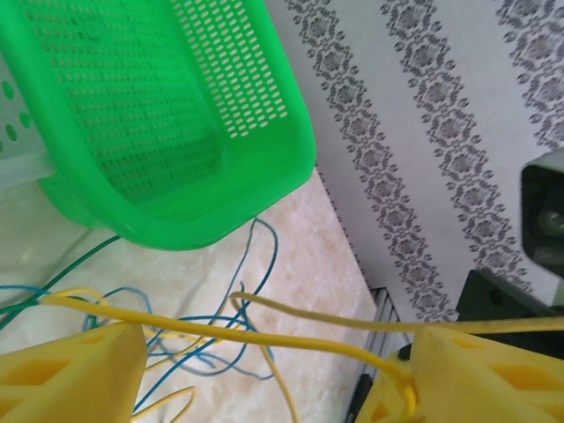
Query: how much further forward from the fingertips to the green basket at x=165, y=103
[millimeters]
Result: around 270 millimeters
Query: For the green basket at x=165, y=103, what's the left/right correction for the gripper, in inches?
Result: 4 inches left
